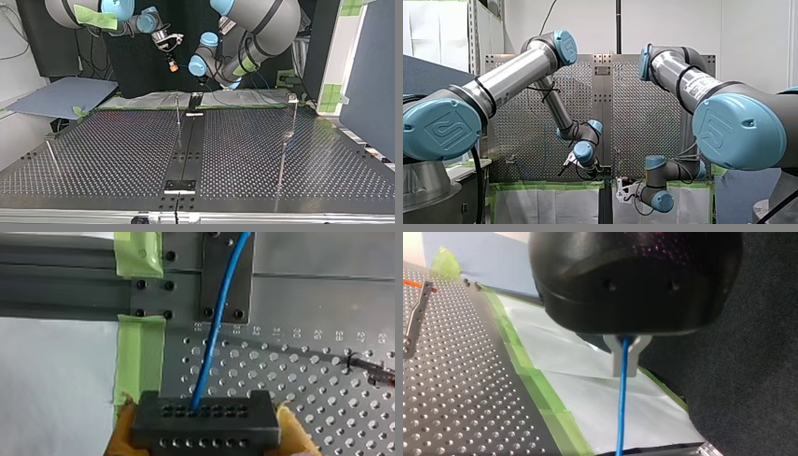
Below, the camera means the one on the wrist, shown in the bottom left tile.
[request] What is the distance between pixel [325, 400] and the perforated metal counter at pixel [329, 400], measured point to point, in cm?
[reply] 0.6
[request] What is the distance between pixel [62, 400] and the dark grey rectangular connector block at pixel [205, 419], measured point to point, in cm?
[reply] 36.3
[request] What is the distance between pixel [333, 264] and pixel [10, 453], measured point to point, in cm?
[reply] 40.3
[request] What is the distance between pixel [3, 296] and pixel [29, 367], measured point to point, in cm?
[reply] 8.4
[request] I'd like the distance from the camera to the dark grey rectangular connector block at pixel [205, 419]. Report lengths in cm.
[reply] 12.1
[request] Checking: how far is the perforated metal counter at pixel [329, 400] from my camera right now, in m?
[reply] 0.414
